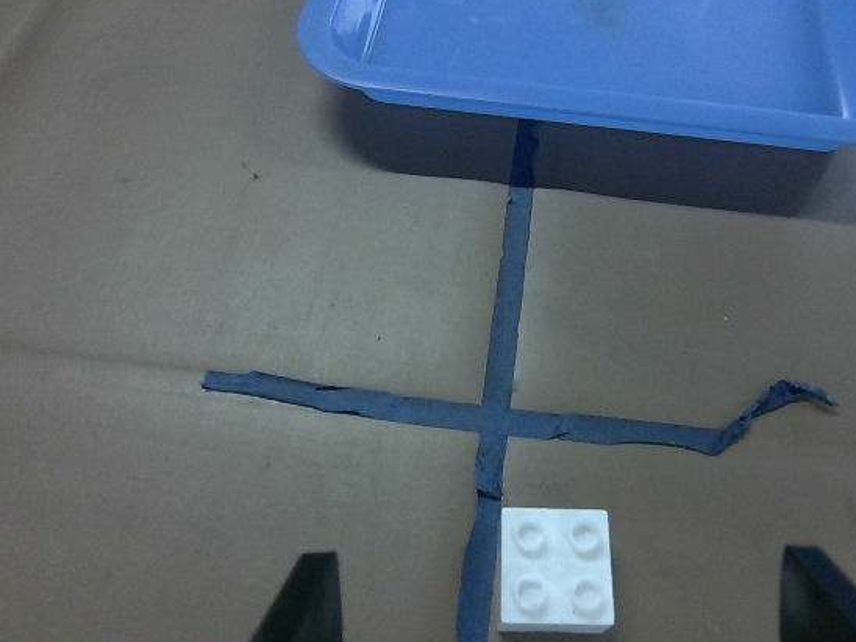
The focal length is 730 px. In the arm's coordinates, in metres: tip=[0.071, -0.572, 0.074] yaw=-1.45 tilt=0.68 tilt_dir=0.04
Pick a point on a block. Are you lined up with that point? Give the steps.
Block: at (558, 572)
Spot straight below the gripper: (536, 609)
Error right in the image ≈ 0.006 m
Error up in the image ≈ 0.010 m
Image right, in the arm's axes = (cos(yaw), sin(yaw)) = (cos(-1.45), sin(-1.45)) = (0.121, -0.993)
Image up, in the arm's axes = (-sin(yaw), cos(yaw)) = (0.993, 0.121)
Move = error right × image right + error up × image up = 0.006 × (0.121, -0.993) + 0.010 × (0.993, 0.121) = (0.011, -0.005) m
New position = tip + move = (0.071, -0.572) + (0.011, -0.005) = (0.082, -0.577) m
Distance to move = √(0.011² + (-0.005)²) = 0.012 m
Lined up (within 0.02 m)? 0.012 < 0.02, so yes
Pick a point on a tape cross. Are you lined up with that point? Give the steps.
Tape cross: at (497, 424)
Spot straight below the gripper: (536, 609)
Error right in the image ≈ -0.009 m
Error up in the image ≈ 0.064 m
Image right, in the arm's axes = (cos(yaw), sin(yaw)) = (cos(-1.45), sin(-1.45)) = (0.121, -0.993)
Image up, in the arm's axes = (-sin(yaw), cos(yaw)) = (0.993, 0.121)
Move = error right × image right + error up × image up = -0.009 × (0.121, -0.993) + 0.064 × (0.993, 0.121) = (0.062, 0.017) m
New position = tip + move = (0.071, -0.572) + (0.062, 0.017) = (0.133, -0.555) m
Distance to move = √(0.062² + 0.017²) = 0.064 m
Lined up (within 0.02 m)? 0.064 ≥ 0.02, so no
